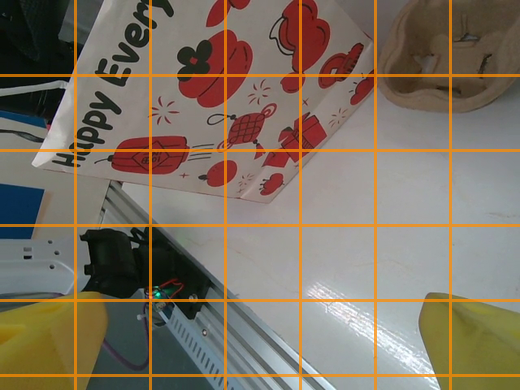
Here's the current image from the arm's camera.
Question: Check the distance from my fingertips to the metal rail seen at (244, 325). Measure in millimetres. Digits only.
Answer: 349

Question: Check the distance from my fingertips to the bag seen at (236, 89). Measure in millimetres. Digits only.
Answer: 192

